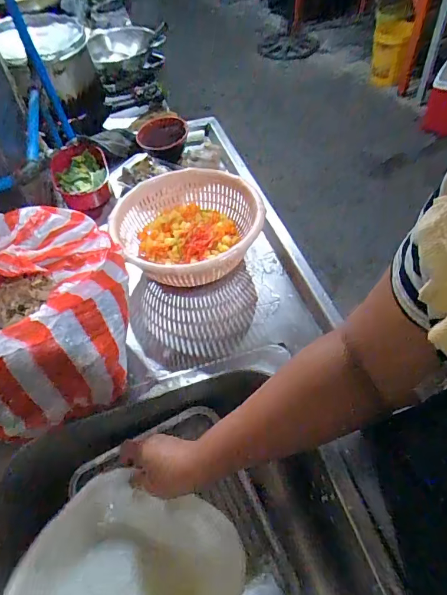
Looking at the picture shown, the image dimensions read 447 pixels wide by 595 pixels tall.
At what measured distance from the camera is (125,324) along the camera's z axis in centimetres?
55.9

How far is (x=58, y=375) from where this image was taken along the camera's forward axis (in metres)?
0.481

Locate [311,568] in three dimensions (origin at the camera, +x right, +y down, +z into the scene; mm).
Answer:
(124, 383, 574)

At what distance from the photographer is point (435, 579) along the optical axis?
448 millimetres

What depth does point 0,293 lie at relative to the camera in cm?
54.3

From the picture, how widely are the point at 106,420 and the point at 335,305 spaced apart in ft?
1.323

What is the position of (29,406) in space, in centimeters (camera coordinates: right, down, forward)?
(-22.9, 12.9, 48.0)

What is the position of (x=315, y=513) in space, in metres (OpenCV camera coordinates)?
(0.137, 0.321, 0.604)

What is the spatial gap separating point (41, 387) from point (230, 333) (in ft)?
0.989

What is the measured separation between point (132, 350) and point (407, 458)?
1.381 ft

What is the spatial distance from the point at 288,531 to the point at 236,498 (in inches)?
3.70

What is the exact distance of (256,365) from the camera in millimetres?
625

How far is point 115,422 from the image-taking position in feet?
1.997

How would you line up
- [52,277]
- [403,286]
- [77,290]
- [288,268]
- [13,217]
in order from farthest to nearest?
[288,268], [13,217], [52,277], [77,290], [403,286]

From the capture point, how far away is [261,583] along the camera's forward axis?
586 millimetres

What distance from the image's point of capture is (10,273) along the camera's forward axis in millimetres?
540

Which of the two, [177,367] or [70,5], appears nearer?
[177,367]

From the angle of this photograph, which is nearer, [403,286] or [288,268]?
[403,286]

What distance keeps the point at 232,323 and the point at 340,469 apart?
0.280m

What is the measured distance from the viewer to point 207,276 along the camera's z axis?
0.690m

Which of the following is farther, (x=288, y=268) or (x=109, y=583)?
(x=288, y=268)

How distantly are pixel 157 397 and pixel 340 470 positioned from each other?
0.275 meters

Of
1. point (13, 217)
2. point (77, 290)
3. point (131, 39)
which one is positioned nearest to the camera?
point (77, 290)
